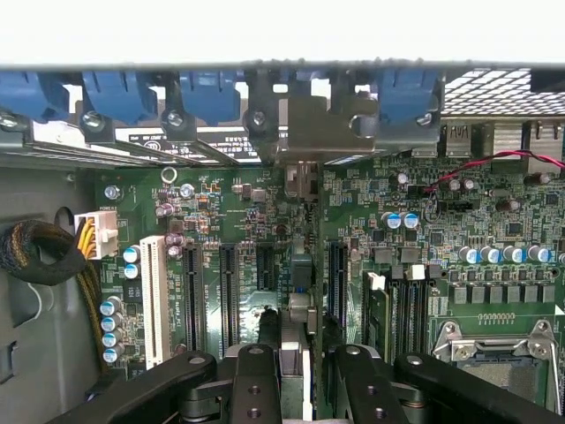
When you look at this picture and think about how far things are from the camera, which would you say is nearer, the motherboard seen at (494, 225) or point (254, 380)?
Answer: Going with point (254, 380).
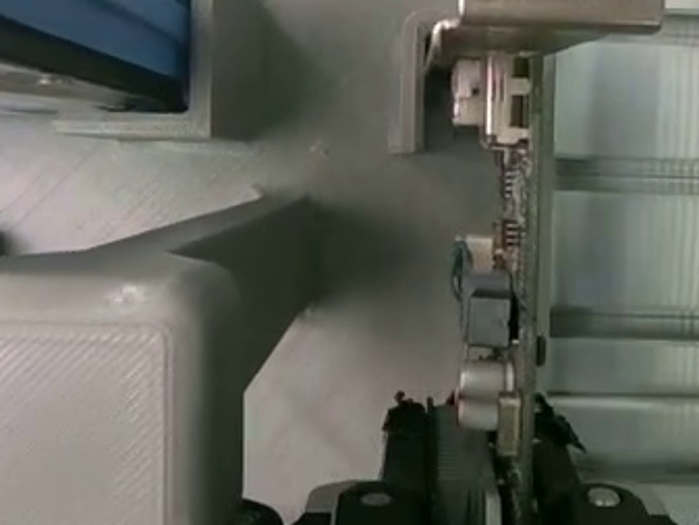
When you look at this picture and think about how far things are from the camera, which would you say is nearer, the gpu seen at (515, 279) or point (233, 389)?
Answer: Going with point (233, 389).
